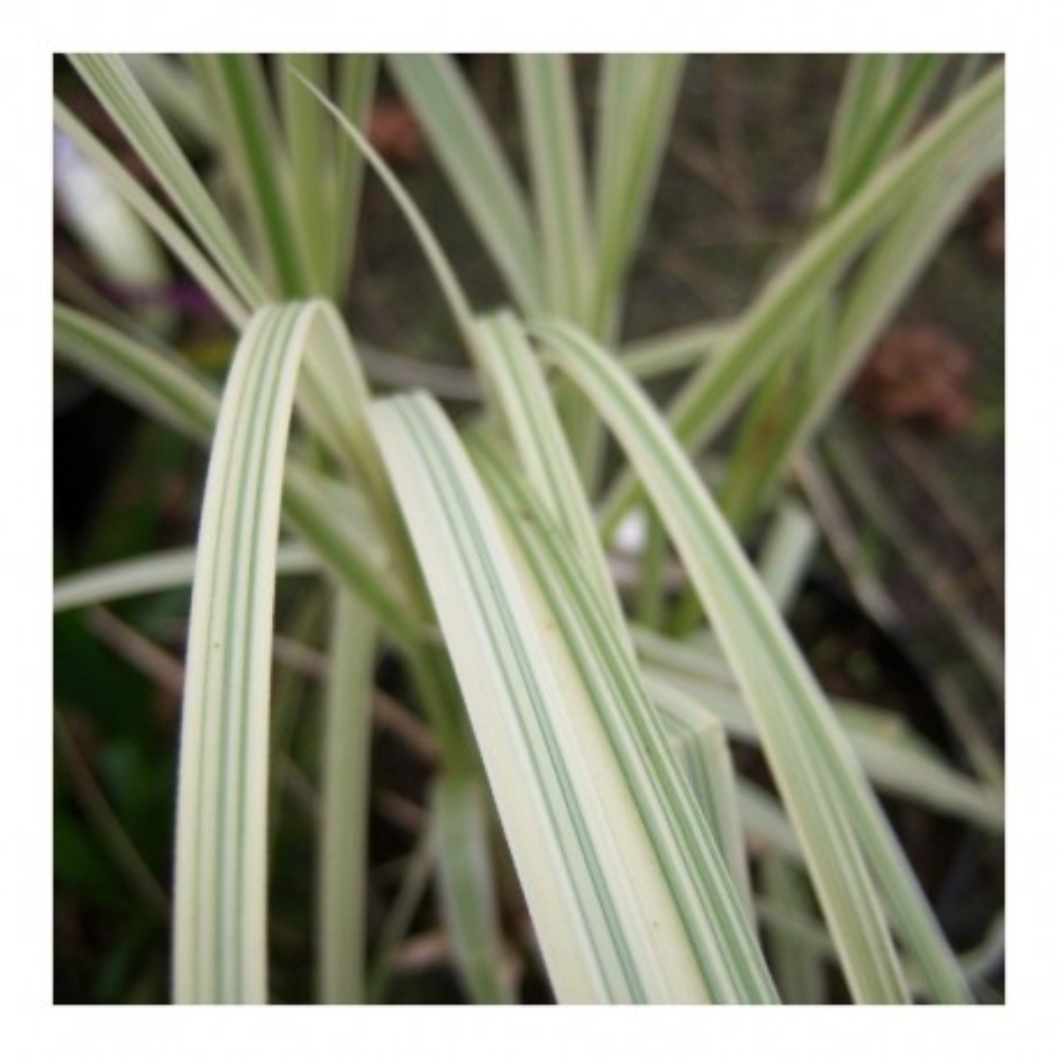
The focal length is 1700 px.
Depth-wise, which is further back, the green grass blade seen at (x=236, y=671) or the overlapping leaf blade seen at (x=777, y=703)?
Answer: the overlapping leaf blade
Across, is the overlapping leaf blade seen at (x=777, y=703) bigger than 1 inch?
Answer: no
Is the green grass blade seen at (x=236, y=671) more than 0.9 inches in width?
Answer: no
